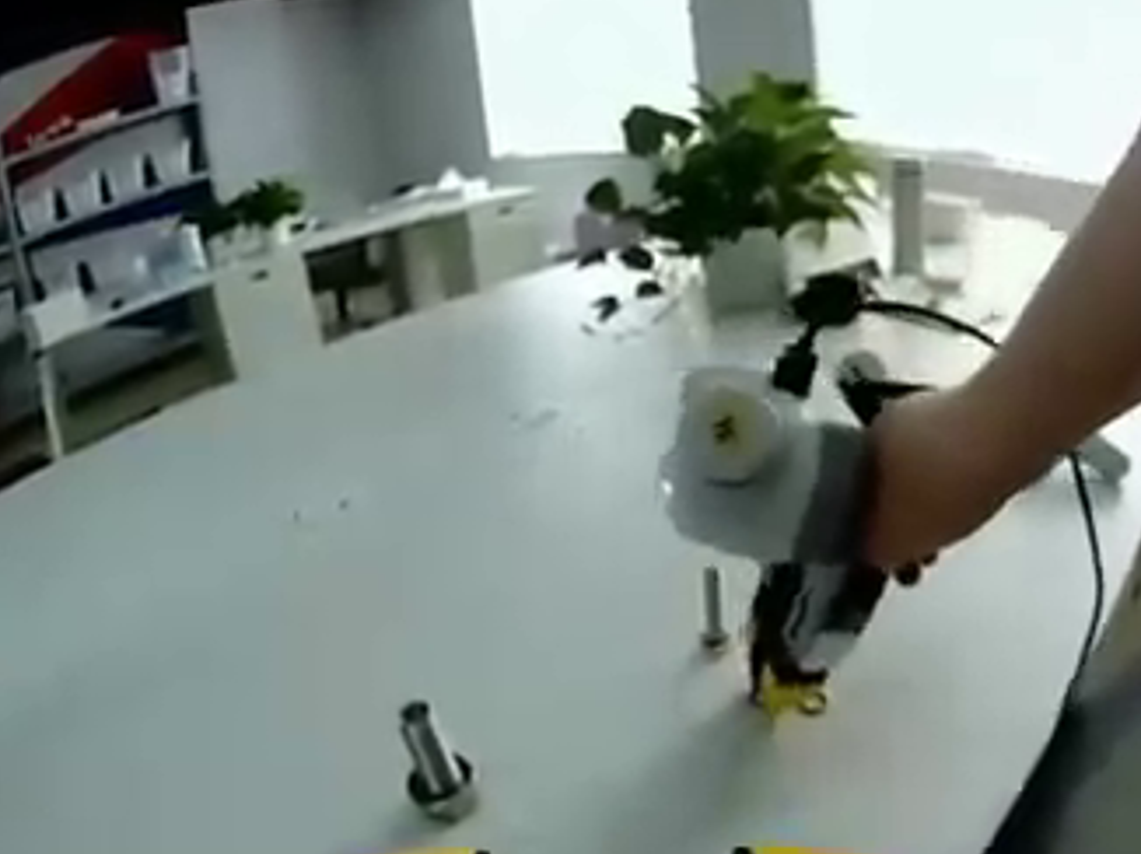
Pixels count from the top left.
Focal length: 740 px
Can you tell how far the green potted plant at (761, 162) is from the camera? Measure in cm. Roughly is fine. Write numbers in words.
ninety-four centimetres
